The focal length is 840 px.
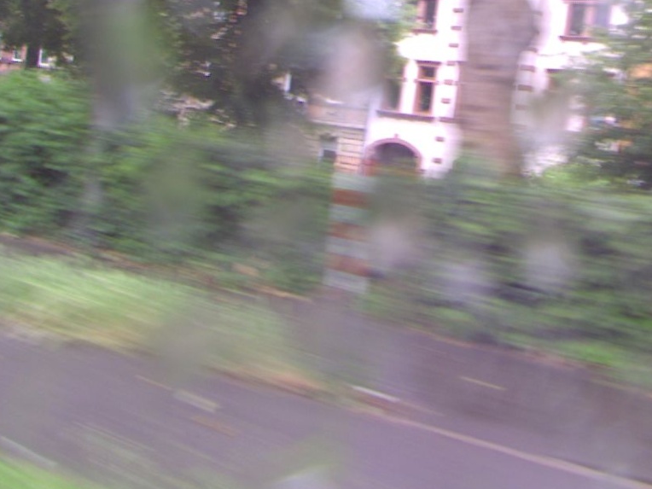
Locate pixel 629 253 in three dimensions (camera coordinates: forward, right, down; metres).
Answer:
(6.06, 2.27, 0.07)

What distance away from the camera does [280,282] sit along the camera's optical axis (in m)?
8.28

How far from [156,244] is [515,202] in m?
4.33

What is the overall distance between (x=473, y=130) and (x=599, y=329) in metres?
2.10

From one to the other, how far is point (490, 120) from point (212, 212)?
343cm

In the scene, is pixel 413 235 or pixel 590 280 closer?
pixel 590 280

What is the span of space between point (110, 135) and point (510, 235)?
5449 mm

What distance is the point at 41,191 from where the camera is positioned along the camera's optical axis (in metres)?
11.3

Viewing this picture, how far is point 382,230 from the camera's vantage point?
7962 mm

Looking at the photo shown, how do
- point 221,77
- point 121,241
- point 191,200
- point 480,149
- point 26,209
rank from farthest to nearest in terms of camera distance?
point 221,77 > point 26,209 > point 121,241 > point 191,200 > point 480,149

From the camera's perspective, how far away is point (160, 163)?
31.6 feet

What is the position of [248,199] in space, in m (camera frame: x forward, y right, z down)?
(9.44, -0.81, -0.48)

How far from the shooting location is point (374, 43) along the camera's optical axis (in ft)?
76.8

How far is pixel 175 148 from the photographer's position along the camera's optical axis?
972cm

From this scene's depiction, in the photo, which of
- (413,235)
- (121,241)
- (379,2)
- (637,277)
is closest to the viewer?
(637,277)

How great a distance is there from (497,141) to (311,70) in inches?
801

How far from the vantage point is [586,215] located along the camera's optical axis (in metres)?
6.38

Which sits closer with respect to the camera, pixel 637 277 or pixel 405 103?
pixel 637 277

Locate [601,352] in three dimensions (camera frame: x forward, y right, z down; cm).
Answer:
(621, 209, 80)

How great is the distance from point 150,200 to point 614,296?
5.42 metres

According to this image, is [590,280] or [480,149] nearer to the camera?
[590,280]

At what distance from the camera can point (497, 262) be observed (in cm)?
694

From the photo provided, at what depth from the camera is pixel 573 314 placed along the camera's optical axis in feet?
20.7
